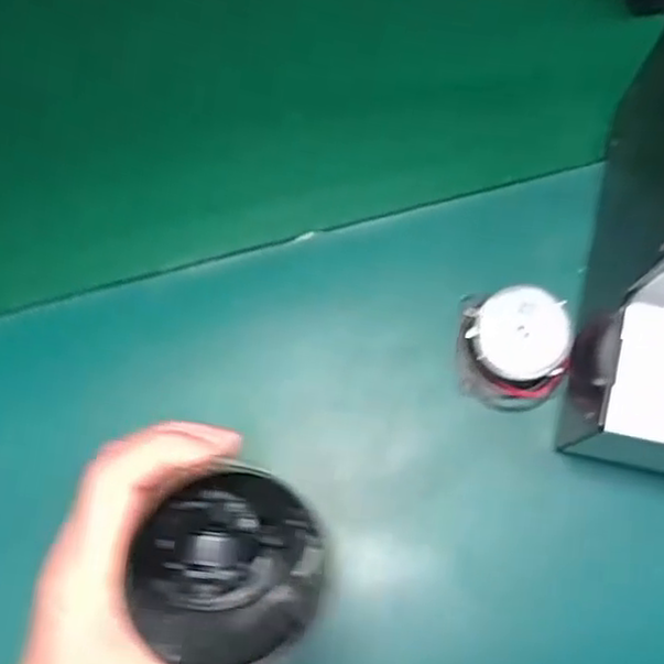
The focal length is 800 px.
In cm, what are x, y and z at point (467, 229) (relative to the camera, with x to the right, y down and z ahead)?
(7.0, -5.0, 41.7)

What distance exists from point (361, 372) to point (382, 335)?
0.022m

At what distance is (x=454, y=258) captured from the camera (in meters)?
0.412

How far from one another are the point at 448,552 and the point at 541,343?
107 mm

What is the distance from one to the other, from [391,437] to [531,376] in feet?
0.243

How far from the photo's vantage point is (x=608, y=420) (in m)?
0.311

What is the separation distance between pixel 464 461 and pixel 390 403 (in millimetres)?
46

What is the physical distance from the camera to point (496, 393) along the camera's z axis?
389 mm

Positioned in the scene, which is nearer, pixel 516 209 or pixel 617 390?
pixel 617 390

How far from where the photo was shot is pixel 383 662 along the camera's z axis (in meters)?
0.348

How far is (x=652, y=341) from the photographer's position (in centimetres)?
31.5

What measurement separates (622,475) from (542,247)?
0.121m

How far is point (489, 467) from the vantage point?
381 millimetres

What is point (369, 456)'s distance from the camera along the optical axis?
387mm

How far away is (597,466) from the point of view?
0.382 metres

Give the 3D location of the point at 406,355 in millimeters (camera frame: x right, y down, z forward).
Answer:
(38, 13, 401)

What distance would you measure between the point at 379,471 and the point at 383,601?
6.3 cm

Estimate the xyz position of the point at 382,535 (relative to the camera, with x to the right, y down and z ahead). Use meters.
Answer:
(0.025, 0.098, 0.373)

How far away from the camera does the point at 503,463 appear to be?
1.249 feet
